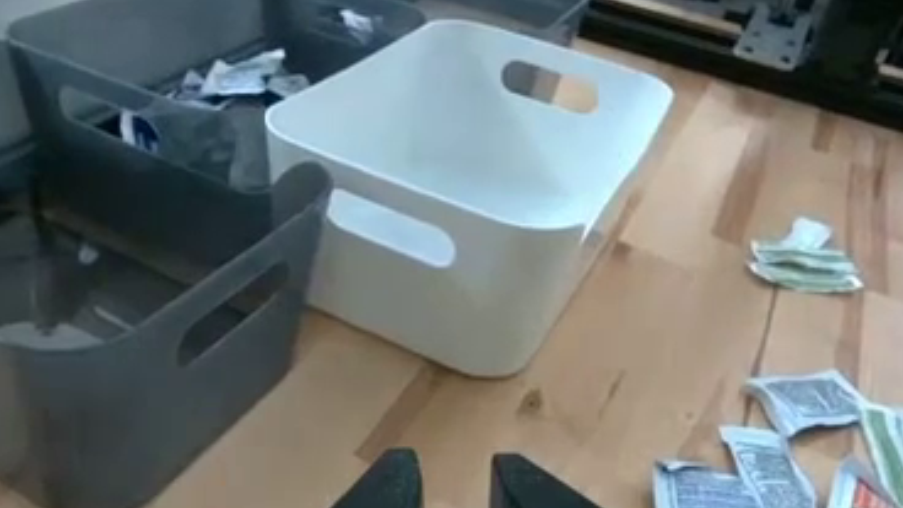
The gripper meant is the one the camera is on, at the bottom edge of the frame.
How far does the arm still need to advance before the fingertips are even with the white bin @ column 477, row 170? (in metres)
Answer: Around 0.396 metres forward.
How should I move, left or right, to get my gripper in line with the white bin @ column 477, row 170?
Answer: For the white bin @ column 477, row 170, it's right.
